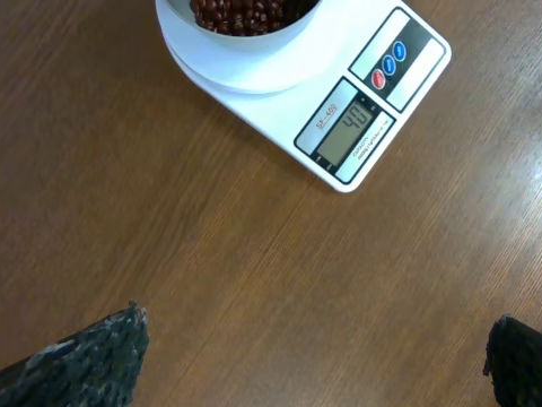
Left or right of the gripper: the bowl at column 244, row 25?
Left.
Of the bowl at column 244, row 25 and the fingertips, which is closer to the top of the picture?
The bowl at column 244, row 25.
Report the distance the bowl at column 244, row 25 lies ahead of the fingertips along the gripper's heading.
21.7 cm.
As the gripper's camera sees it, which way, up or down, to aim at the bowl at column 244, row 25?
Up.
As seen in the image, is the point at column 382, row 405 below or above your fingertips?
Below.
